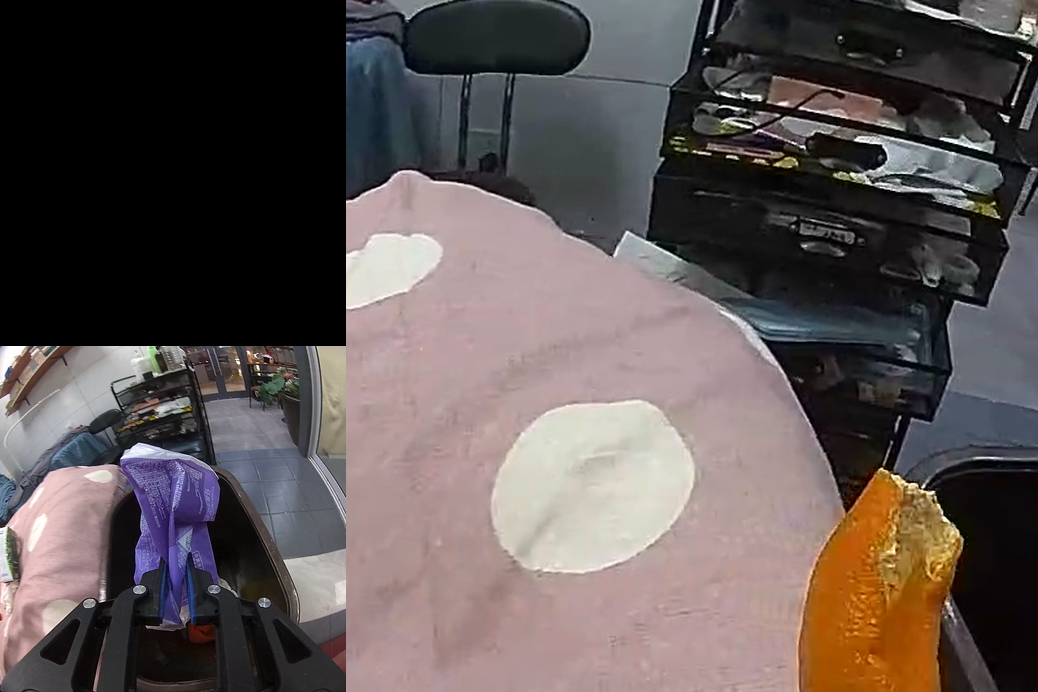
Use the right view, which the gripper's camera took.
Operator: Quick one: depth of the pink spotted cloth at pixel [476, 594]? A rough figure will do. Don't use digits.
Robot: twenty-two centimetres
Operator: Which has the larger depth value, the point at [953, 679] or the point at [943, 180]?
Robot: the point at [943, 180]
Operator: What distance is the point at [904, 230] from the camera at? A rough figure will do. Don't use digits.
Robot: seventy-two centimetres
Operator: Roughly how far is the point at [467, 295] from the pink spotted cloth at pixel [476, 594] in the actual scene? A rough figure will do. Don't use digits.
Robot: fifteen centimetres
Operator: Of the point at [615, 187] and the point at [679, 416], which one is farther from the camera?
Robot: the point at [615, 187]
